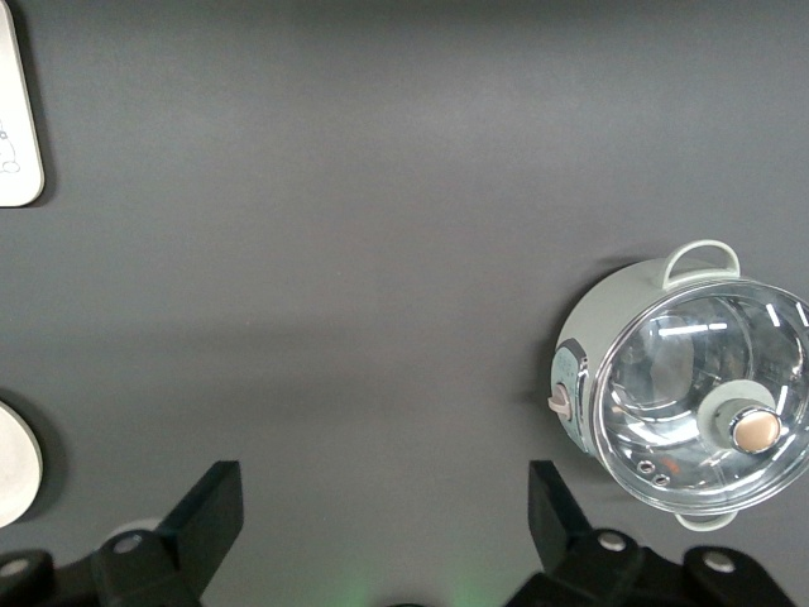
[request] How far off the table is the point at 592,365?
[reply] Its height is 10.6 cm.
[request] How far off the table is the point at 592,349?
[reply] Its height is 9.2 cm.
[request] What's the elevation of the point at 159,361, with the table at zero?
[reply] It's 0.0 cm up.
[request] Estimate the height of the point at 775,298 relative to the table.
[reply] Its height is 10.4 cm.
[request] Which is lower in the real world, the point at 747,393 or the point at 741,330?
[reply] The point at 741,330 is lower.
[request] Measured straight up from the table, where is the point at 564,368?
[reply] It's 6.7 cm up.
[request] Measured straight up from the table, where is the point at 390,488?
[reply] It's 0.0 cm up.
